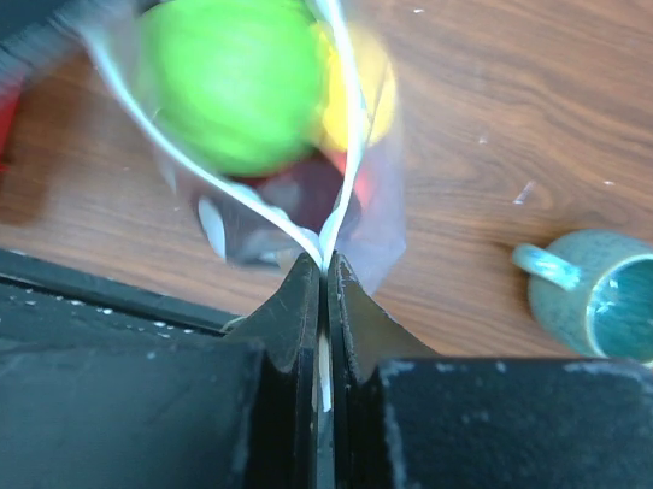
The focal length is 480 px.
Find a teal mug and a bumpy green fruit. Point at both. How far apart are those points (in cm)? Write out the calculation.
Teal mug: pixel (593, 299), depth ≈ 34.1 cm
Bumpy green fruit: pixel (235, 54), depth ≈ 17.6 cm
Gap across the image ≈ 25.8 cm
Depth gap = 34.1 − 17.6 = 16.5 cm
Straight-line distance = √(gap across the image² + depth gap²) = √(25.8² + 16.5²) = 30.6 cm
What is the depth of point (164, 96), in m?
0.179
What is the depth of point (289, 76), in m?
0.186
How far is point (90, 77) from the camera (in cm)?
35.3
